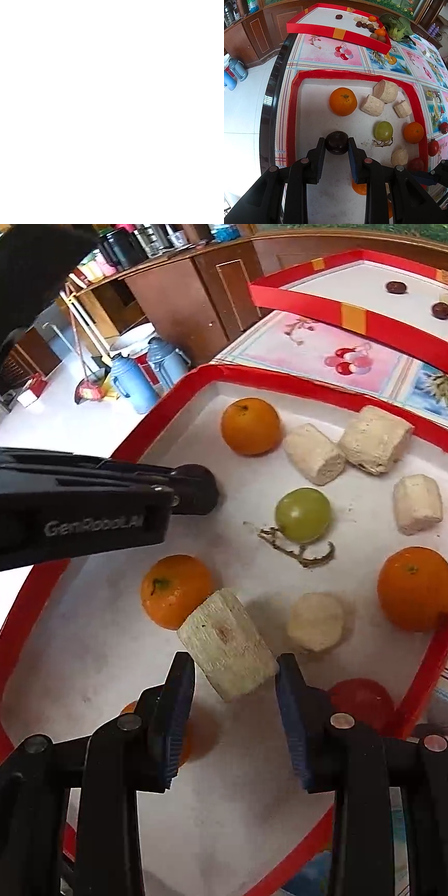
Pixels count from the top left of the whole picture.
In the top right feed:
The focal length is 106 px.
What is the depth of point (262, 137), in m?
0.129
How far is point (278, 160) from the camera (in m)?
0.110
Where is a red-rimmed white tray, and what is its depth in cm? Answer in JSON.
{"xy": [293, 103], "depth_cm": 11.8}
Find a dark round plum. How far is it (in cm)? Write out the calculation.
Position in the image: (336, 140)
Endpoints: (336, 131), (336, 155)
Span in the image = 155 - 131 = 24 px
True span ≈ 2.7 cm
Distance = focal length × true span / span in the image = 106 × 2.7 / 24 = 11.9 cm
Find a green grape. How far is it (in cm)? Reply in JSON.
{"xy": [384, 131], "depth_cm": 12.5}
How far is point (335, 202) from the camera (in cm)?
10.6
